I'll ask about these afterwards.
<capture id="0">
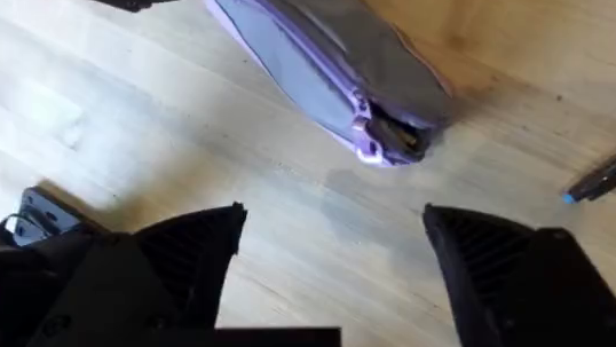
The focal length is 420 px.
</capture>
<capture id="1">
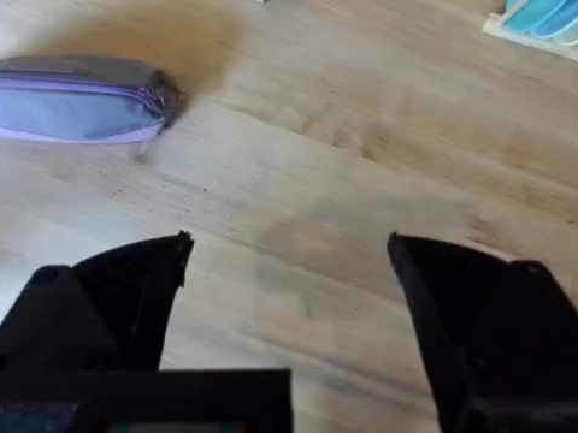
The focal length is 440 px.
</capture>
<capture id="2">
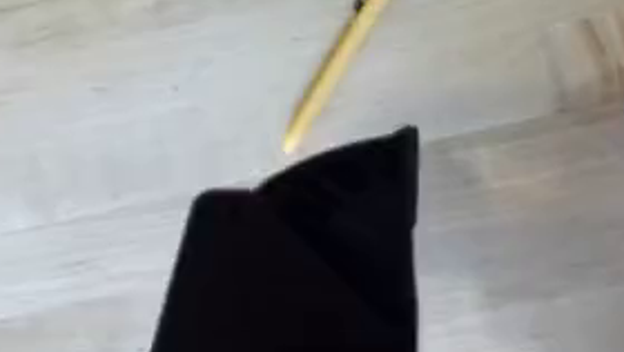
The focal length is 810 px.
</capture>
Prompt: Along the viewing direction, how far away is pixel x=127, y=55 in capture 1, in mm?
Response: 485

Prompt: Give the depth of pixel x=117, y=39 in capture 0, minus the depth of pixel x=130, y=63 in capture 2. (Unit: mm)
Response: -64

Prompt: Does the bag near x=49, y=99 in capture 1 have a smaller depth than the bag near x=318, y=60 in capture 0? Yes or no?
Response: no

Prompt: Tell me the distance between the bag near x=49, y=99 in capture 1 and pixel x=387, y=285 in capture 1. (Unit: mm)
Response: 383

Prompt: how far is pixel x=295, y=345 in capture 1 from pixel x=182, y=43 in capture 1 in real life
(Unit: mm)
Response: 358

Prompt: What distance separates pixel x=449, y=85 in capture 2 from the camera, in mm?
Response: 422

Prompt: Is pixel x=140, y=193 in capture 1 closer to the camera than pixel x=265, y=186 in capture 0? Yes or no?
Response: no

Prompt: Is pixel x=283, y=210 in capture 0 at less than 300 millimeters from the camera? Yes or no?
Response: no

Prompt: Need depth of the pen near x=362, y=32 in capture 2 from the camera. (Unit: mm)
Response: 433

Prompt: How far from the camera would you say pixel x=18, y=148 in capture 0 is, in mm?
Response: 472

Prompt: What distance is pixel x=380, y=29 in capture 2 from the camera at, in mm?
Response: 432

